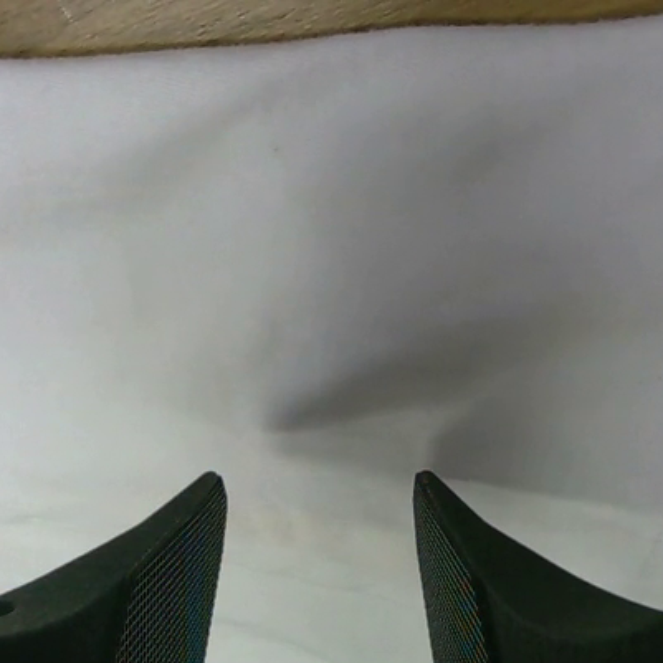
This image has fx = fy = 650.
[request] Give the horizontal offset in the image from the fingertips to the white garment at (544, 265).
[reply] 1.8 inches right to line up with the white garment at (544, 265).
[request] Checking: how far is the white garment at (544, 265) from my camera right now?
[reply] Roughly 4.8 inches from the viewpoint.
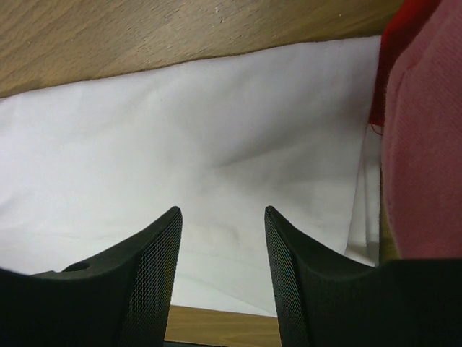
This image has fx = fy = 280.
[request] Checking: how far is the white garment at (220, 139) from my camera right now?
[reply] Roughly 6.7 inches from the viewpoint.
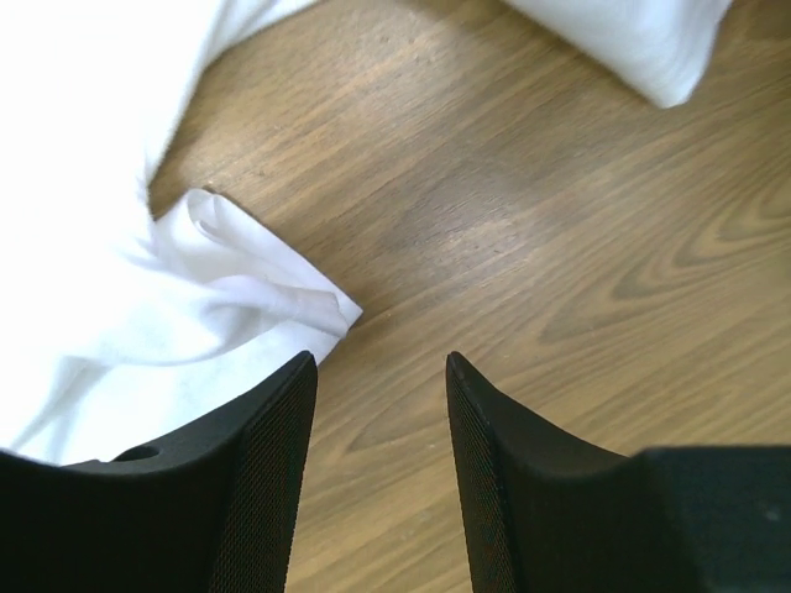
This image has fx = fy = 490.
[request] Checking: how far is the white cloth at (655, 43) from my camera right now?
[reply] Roughly 5.7 inches from the viewpoint.
